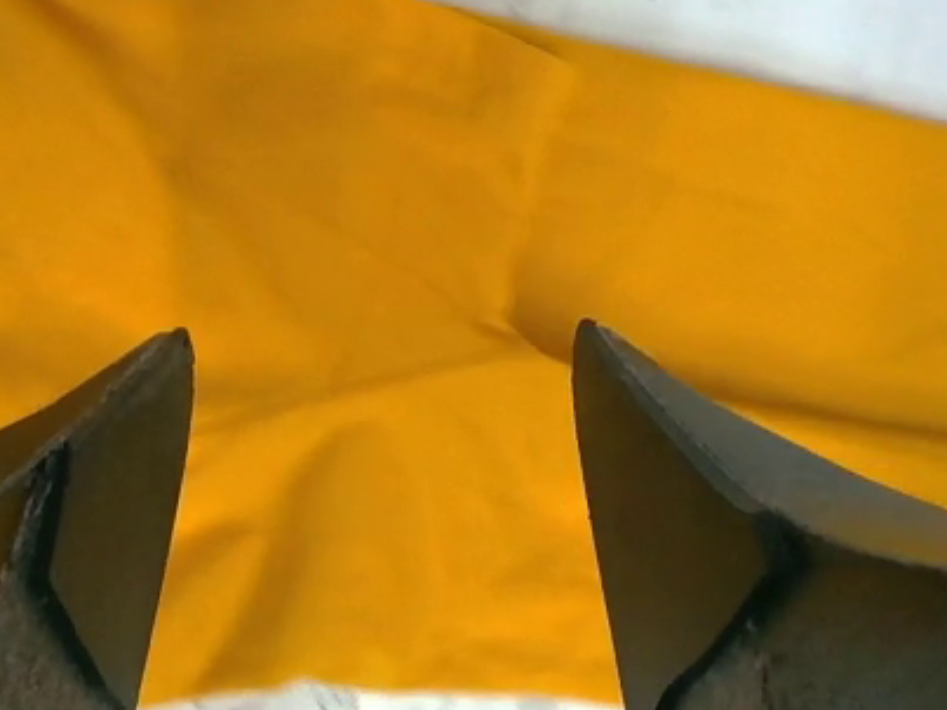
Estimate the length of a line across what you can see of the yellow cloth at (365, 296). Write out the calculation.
Real size: about 20.1 cm
Edges: (215, 689), (473, 18)
Size in pixels = sqrt((473 - 215)^2 + (689 - 18)^2) = 719 px
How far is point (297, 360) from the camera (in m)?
0.249
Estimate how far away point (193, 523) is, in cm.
24.9
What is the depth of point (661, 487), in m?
0.101
